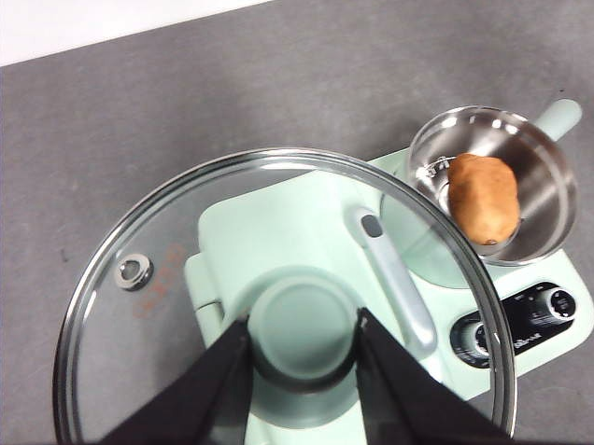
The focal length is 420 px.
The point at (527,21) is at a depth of sixty-five centimetres.
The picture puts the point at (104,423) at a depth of fifteen centimetres.
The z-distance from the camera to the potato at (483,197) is thirty-seven centimetres.
